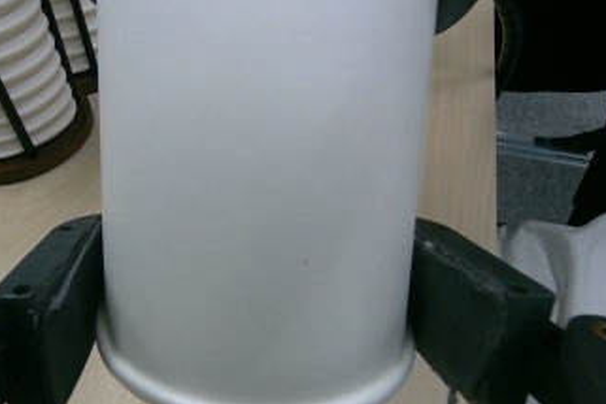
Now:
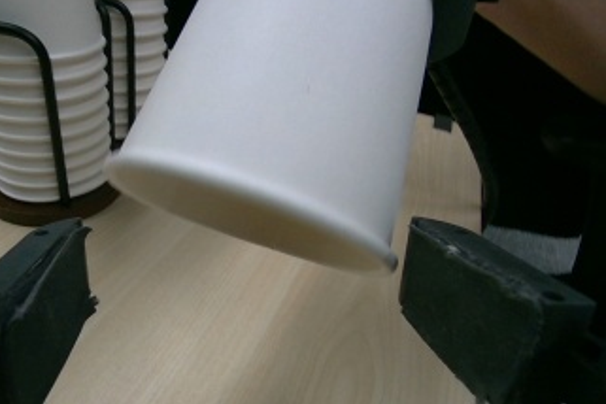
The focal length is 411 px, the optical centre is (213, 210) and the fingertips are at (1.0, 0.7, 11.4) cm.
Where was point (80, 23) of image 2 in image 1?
out of view
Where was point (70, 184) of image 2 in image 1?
[31, 134]
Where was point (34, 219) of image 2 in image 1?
[4, 177]
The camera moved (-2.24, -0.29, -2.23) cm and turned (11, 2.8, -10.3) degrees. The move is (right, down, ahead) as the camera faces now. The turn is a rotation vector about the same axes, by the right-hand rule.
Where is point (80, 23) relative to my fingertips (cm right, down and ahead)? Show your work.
Match in image 1: out of view, so can't triangulate
Depth by eye ≈ 23.1 cm
Right of the camera ≈ -7.6 cm
Down from the camera ≈ -10.6 cm
From the fingertips = (right, down, depth) - fingertips = (-7.6, -10.6, 23.1) - (1.0, 0.7, 11.4) = (-8.6, -11.3, 11.7) cm
Would the fingertips close on that exact spot? no
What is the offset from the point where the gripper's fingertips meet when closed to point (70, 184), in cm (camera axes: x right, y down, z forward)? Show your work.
Match in image 1: (31, 134)
Lens distortion: small
With the camera's turn undone = (31, 134) rotated by (-11, -2.8, 10.3) degrees = (21, 180)
Parallax in x = 21 - 70 = -49 px
Pixels from centre = 21 - 213 = -192 px
Depth = (focal length × move right - pixels from centre × move ahead) / parallax = (411 × (-2.24) - (-192) × (-2.23)) / (-49) = (-920.64 - 428.16) / (-49) = -1348.8 / (-49) = 27.5 cm
Right of the camera = (x - centre x) × depth / focal length = (70 - 213) × 27.5 / 411 = -9.6 cm
Down from the camera = (y - centre y) × depth / focal length = (184 - 210) × 27.5 / 411 = -1.7 cm
From the fingertips = (right, down, depth) - fingertips = (-9.6, -1.7, 27.5) - (1.0, 0.7, 11.4) = (-10.6, -2.4, 16.1) cm
Would the fingertips close on that exact spot? no
